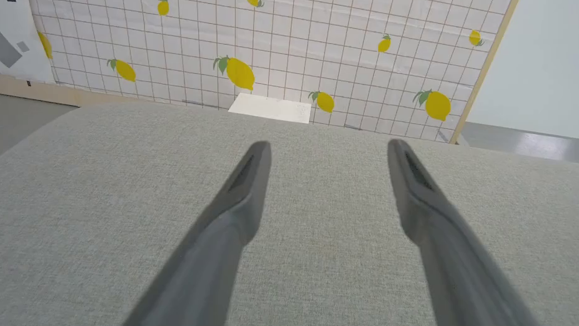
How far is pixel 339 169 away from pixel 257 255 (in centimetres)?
12.9

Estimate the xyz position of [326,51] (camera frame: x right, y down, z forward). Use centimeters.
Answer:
(9.9, -30.1, 78.8)

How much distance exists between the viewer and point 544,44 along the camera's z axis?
852mm

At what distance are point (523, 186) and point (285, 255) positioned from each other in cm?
28.4

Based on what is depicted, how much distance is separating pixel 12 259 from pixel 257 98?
0.721 m

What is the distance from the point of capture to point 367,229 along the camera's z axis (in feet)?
0.833

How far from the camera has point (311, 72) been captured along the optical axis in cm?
82.9

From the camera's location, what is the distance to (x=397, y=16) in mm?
711

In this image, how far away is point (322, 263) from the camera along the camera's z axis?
228mm

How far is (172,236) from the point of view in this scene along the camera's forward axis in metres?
0.238

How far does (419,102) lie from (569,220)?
61.7 centimetres

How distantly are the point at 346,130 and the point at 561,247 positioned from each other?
0.258 metres

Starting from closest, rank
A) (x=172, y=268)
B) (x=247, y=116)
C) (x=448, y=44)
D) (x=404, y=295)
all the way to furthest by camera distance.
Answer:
(x=172, y=268)
(x=404, y=295)
(x=247, y=116)
(x=448, y=44)

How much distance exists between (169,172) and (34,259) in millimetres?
111

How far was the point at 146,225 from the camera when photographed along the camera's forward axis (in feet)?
0.803

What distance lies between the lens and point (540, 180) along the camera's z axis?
0.341 m

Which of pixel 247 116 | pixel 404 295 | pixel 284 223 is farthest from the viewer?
pixel 247 116

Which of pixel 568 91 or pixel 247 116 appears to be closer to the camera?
pixel 247 116

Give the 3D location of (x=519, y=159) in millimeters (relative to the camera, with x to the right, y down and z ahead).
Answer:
(314, -4, 389)

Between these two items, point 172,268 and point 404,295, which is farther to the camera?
point 404,295

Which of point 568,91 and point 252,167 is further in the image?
point 568,91

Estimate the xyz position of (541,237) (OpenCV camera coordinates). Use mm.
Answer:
(227, 69, 260)

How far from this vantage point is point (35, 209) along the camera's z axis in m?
0.253
